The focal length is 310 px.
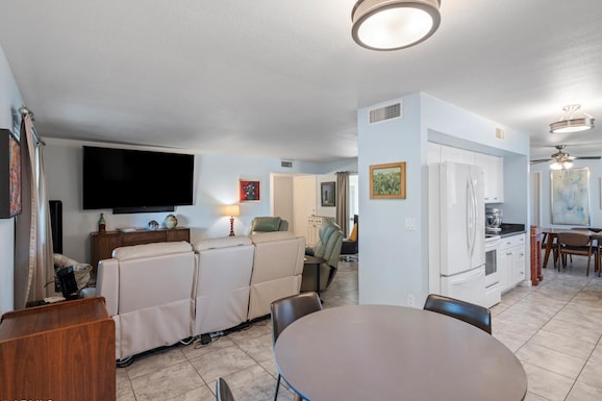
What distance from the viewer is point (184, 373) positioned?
2.52 meters

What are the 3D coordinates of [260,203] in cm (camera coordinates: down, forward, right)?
(8, 757, -95)

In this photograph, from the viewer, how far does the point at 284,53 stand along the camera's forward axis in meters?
2.23

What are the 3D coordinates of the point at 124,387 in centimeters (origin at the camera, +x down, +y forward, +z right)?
(138, 235, -130)

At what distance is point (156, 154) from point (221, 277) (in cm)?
373

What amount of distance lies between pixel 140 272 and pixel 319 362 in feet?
6.08

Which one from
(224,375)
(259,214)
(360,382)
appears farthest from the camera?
(259,214)

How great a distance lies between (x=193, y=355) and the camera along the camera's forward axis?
2.81 metres

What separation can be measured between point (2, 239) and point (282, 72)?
2.33 meters

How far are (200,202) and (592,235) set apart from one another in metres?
7.19

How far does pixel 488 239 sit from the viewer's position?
3.92 meters

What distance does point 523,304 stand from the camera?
154 inches

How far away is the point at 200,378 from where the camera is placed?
8.01 feet

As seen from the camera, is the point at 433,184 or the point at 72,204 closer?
the point at 433,184

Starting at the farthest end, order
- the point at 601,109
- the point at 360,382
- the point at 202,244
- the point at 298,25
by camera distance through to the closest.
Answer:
the point at 601,109 > the point at 202,244 > the point at 298,25 > the point at 360,382

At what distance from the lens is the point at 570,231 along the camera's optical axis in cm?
546

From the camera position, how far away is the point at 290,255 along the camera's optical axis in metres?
3.48

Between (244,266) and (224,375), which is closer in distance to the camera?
(224,375)

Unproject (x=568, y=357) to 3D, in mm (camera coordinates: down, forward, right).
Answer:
(1354, 2600, 2301)

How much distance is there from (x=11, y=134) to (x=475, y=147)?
4.66 metres

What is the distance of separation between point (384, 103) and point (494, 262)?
254 cm

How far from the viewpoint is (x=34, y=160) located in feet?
10.0

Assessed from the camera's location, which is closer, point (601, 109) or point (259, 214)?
point (601, 109)
